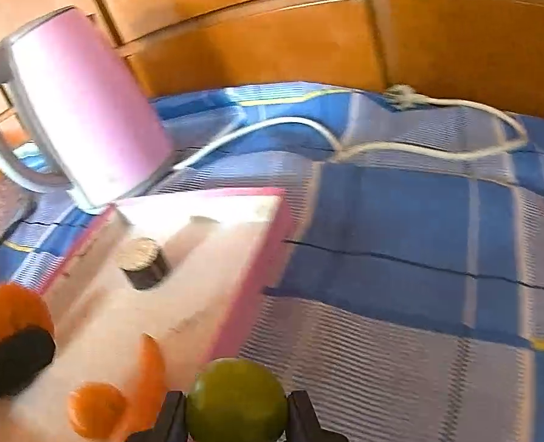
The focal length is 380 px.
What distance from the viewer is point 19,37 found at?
0.927 feet

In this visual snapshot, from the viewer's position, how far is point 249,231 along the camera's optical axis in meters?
0.293

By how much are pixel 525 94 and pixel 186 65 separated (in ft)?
1.481

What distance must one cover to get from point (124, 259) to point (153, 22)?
39.1cm

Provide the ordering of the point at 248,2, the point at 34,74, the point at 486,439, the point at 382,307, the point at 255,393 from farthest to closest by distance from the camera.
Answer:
the point at 248,2 → the point at 34,74 → the point at 382,307 → the point at 486,439 → the point at 255,393

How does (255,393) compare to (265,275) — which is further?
(265,275)

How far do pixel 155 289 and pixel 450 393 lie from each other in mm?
215

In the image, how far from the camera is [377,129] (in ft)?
1.255

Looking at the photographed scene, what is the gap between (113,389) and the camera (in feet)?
0.575

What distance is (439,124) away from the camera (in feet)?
1.157

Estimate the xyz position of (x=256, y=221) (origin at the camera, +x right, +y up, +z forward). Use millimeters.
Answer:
(-12, 0, 300)

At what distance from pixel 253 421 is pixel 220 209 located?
0.229m

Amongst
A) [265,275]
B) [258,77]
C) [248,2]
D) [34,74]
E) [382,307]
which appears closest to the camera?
[382,307]

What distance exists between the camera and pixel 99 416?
16.3cm

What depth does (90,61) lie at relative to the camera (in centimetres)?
33.3

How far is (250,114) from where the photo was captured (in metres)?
0.494

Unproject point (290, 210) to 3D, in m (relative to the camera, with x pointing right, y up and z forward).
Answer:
(0.014, 0.009, 0.287)

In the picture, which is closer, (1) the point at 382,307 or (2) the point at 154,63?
(1) the point at 382,307

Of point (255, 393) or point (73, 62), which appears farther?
point (73, 62)

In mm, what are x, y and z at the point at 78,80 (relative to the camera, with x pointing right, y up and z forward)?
(-190, 154, 329)

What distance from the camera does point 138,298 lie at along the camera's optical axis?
0.876ft

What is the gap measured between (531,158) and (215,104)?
39.6 cm

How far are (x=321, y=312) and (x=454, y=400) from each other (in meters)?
0.096
